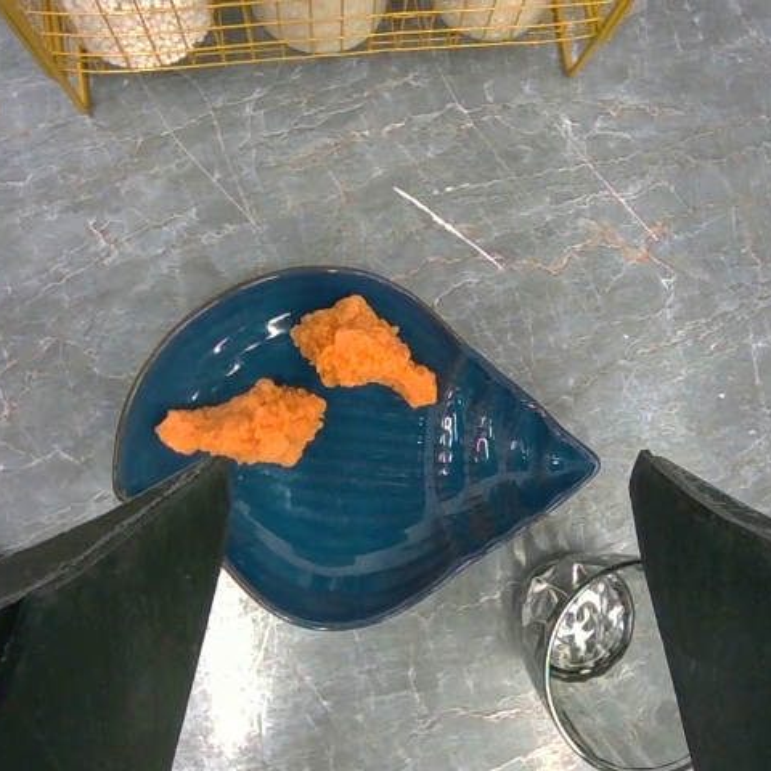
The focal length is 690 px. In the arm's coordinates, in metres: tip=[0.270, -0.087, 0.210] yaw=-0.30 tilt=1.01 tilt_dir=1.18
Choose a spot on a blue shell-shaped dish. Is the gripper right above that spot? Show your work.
Blue shell-shaped dish: at (413, 485)
Going straight down, the gripper lands at: (381, 476)
Error right in the image ~ 0.015 m
Error up in the image ~ -0.005 m
Image right, in the arm's axes = (cos(yaw), sin(yaw)) = (cos(-0.30), sin(-0.30)) = (0.955, -0.296)
Image up, in the arm's axes = (-sin(yaw), cos(yaw)) = (0.296, 0.955)
Move = error right * image right + error up * image up = 0.015 * (0.955, -0.296) + (-0.005) * (0.296, 0.955) = (0.013, -0.009) m
New position = tip + move = (0.270, -0.087) + (0.013, -0.009) = (0.283, -0.096) m
Distance to move = sqrt(0.013**2 + (-0.009)**2) = 0.016 m
Lined up (within 0.02 m)? 0.016 < 0.02, so yes
